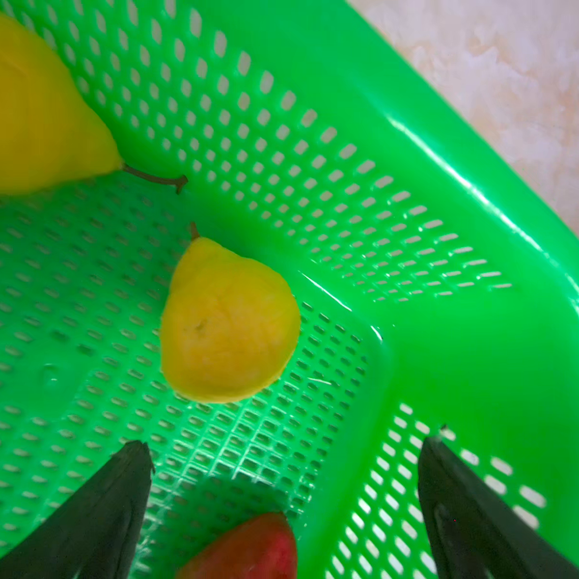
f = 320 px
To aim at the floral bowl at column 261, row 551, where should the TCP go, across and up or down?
This photo doesn't show any floral bowl.
